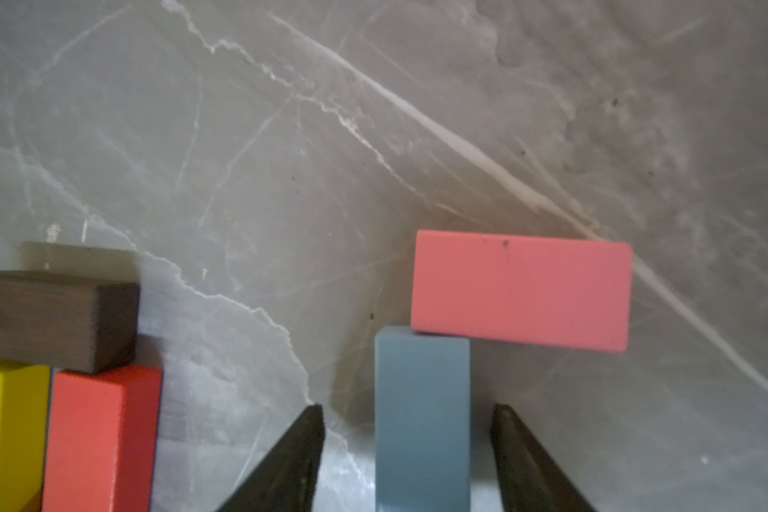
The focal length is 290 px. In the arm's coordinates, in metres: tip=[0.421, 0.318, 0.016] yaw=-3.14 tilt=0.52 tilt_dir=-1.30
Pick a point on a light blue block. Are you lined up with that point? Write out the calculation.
Light blue block: at (423, 365)
Spot straight below the gripper: (403, 422)
Error right in the image ≈ 0.007 m
Error up in the image ≈ 0.020 m
Image right, in the arm's axes = (cos(yaw), sin(yaw)) = (cos(-3.14), sin(-3.14)) = (-1.000, -0.002)
Image up, in the arm's axes = (-sin(yaw), cos(yaw)) = (0.002, -1.000)
Move = error right × image right + error up × image up = 0.007 × (-1.000, -0.002) + 0.020 × (0.002, -1.000) = (-0.007, -0.020) m
Goal = tip + move = (0.421, 0.318) + (-0.007, -0.020) = (0.414, 0.298) m
Distance to move = √((-0.007)² + (-0.020)²) = 0.021 m
Lined up (within 0.02 m)? 0.021 ≥ 0.02, so no
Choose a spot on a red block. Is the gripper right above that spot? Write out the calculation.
Red block: at (497, 286)
Spot straight below the gripper: (403, 422)
Error right in the image ≈ 0.029 m
Error up in the image ≈ 0.042 m
Image right, in the arm's axes = (cos(yaw), sin(yaw)) = (cos(-3.14), sin(-3.14)) = (-1.000, -0.002)
Image up, in the arm's axes = (-sin(yaw), cos(yaw)) = (0.002, -1.000)
Move = error right × image right + error up × image up = 0.029 × (-1.000, -0.002) + 0.042 × (0.002, -1.000) = (-0.029, -0.042) m
Goal = tip + move = (0.421, 0.318) + (-0.029, -0.042) = (0.392, 0.276) m
Distance to move = √((-0.029)² + (-0.042)²) = 0.051 m
Lined up (within 0.02 m)? 0.051 ≥ 0.02, so no
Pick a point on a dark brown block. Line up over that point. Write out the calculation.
Dark brown block: at (59, 321)
Spot straight below the gripper: (403, 422)
Error right in the image ≈ -0.124 m
Error up in the image ≈ 0.028 m
Image right, in the arm's axes = (cos(yaw), sin(yaw)) = (cos(-3.14), sin(-3.14)) = (-1.000, -0.002)
Image up, in the arm's axes = (-sin(yaw), cos(yaw)) = (0.002, -1.000)
Move = error right × image right + error up × image up = -0.124 × (-1.000, -0.002) + 0.028 × (0.002, -1.000) = (0.124, -0.028) m
Goal = tip + move = (0.421, 0.318) + (0.124, -0.028) = (0.545, 0.290) m
Distance to move = √(0.124² + (-0.028)²) = 0.127 m
Lined up before moving (within 0.02 m)? 0.127 ≥ 0.02, so no
